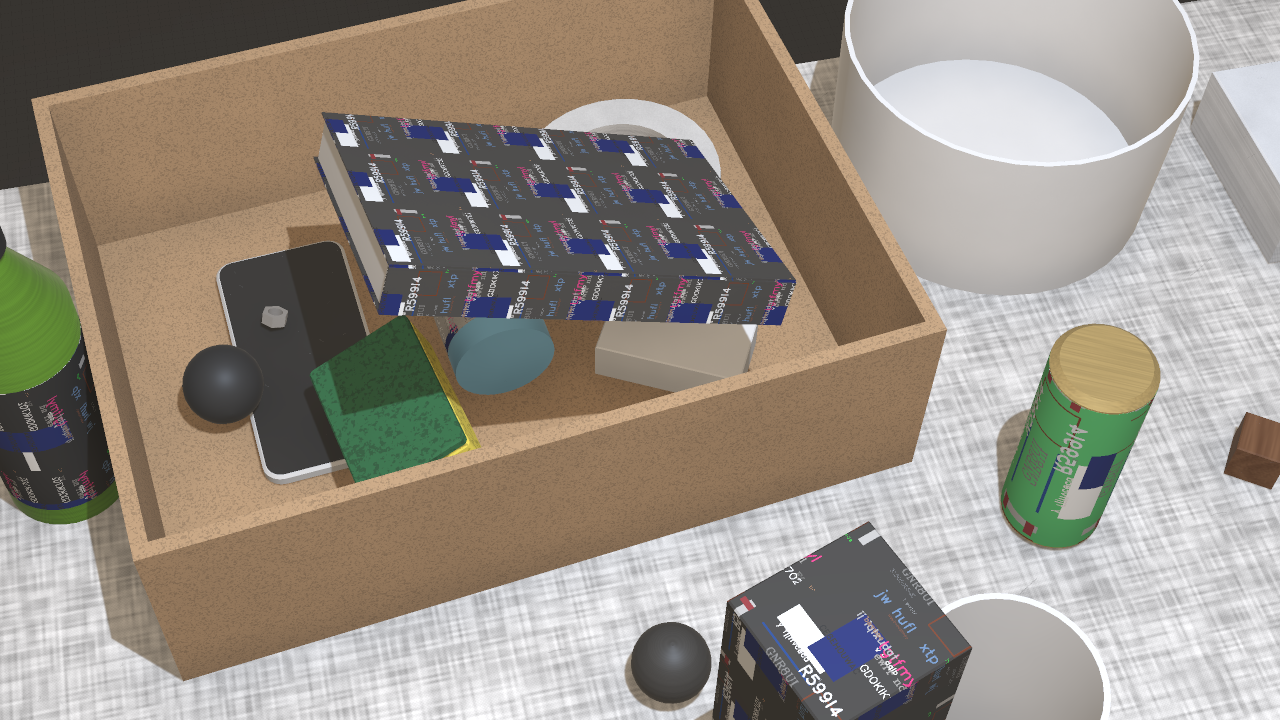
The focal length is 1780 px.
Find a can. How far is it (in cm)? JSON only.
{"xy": [1079, 433], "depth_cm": 85.7}
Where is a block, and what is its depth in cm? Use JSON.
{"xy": [673, 352], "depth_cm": 98.0}
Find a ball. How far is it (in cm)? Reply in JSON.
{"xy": [671, 662], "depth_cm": 86.0}
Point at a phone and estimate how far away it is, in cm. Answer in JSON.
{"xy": [293, 349], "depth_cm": 99.8}
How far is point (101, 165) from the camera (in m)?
1.001
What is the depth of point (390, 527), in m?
0.844
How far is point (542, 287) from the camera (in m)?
0.817
